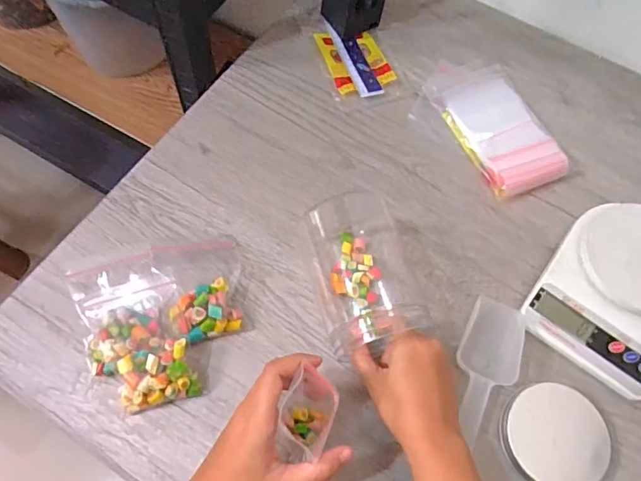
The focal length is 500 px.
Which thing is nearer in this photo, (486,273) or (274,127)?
(486,273)

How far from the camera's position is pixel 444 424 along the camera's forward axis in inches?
14.54

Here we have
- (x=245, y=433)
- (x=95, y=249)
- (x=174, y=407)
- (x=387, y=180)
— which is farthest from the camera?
(x=387, y=180)

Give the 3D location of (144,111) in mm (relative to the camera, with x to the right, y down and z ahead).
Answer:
(-330, -243, 939)

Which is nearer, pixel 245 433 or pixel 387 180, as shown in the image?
pixel 245 433

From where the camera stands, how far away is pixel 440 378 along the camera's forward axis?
0.389m

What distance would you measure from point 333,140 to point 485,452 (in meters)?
0.350

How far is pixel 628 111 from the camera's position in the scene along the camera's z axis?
0.619 m

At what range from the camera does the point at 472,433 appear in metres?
0.408

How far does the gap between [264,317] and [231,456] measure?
15.9cm

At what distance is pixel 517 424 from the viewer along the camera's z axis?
429 mm

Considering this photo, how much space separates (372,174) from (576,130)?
0.263m

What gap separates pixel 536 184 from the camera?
540 millimetres

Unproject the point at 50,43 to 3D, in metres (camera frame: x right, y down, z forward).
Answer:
(-0.526, -0.383, 0.977)

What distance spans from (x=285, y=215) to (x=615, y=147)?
1.301 ft

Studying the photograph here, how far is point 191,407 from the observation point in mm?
434

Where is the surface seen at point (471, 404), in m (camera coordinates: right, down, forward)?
(0.125, 0.137, 0.417)

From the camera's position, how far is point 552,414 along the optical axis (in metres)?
0.432

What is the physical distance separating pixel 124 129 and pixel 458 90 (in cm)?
63.2

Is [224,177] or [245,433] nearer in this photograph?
[245,433]

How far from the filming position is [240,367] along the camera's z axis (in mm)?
453

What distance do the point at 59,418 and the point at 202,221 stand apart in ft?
0.713

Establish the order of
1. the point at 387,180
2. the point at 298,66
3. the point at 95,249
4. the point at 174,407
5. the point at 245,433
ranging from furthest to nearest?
the point at 298,66 > the point at 387,180 > the point at 95,249 > the point at 174,407 > the point at 245,433
